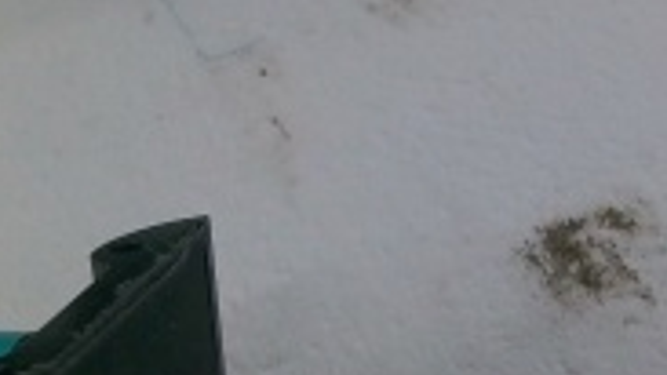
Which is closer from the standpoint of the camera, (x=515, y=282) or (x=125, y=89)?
(x=515, y=282)

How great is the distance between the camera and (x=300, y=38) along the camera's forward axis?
17.4cm

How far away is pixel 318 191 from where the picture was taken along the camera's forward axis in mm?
149

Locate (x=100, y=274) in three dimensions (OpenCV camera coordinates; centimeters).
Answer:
(-2.4, 0.9, 8.9)

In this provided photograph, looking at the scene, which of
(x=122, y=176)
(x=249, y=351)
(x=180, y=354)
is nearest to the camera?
(x=180, y=354)

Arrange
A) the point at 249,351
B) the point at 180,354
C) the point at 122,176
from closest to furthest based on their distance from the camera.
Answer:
the point at 180,354 < the point at 249,351 < the point at 122,176

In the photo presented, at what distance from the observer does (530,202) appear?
142 millimetres

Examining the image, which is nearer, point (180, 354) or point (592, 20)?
point (180, 354)

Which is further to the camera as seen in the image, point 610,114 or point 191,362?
point 610,114

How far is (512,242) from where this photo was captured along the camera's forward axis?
0.137 metres

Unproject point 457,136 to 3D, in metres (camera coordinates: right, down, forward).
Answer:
(0.024, -0.010, 0.153)

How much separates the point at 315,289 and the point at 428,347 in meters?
0.022

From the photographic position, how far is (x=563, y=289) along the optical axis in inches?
5.14

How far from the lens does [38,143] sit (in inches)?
6.49

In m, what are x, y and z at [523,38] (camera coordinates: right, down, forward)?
(0.041, -0.032, 0.167)

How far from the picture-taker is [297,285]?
138 mm

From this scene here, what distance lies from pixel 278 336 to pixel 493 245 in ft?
0.132

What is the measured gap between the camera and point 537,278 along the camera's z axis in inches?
5.22

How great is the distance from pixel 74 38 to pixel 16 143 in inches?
1.15

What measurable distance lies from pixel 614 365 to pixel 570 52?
0.071m

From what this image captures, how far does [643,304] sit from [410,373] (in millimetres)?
41

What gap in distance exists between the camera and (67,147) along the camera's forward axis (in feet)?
0.537
